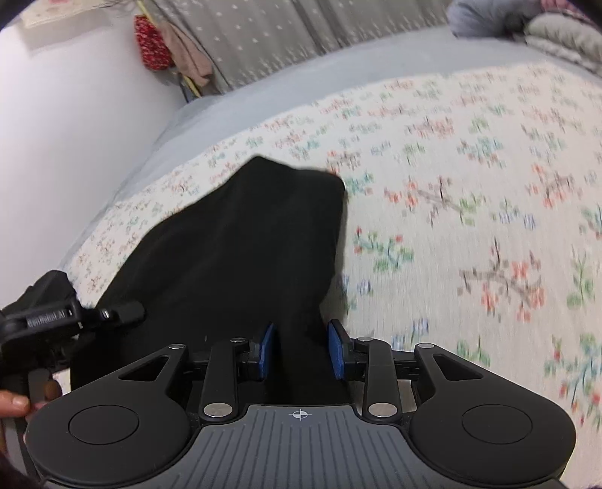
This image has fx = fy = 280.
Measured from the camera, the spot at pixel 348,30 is 1.414 m away.
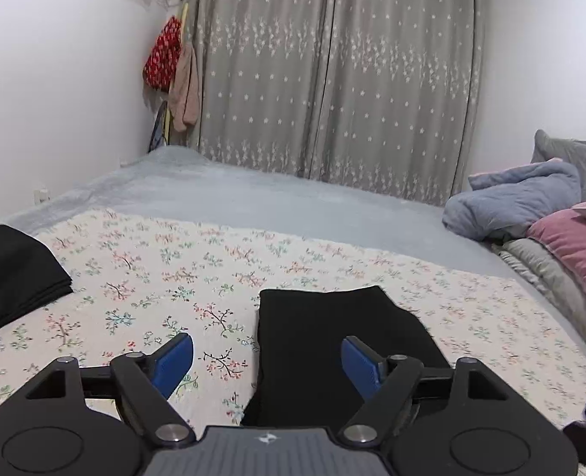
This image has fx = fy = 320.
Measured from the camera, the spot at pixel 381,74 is 2.029 m away.
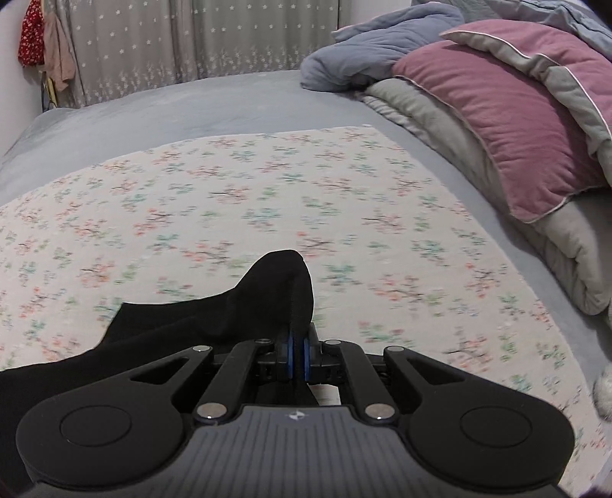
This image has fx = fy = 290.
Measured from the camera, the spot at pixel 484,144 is 0.342 m away.
